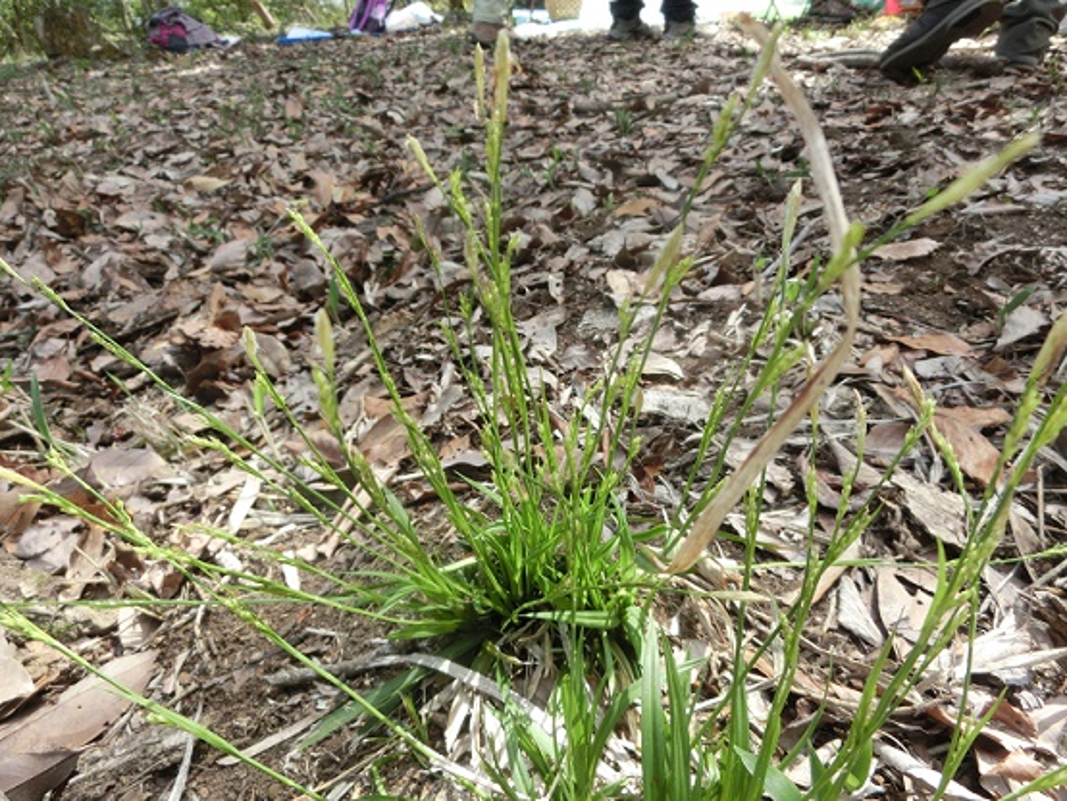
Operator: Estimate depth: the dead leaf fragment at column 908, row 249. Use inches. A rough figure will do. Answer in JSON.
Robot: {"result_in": 29}
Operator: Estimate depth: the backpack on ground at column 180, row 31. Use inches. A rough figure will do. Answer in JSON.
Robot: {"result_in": 107}
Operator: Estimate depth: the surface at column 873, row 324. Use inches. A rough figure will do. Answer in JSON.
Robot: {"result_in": 26}
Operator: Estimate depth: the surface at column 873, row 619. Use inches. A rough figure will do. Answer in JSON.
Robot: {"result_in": 19}
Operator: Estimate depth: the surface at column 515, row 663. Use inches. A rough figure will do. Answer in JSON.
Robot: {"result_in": 18}
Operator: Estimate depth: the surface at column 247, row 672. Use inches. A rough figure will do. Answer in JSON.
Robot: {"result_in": 20}
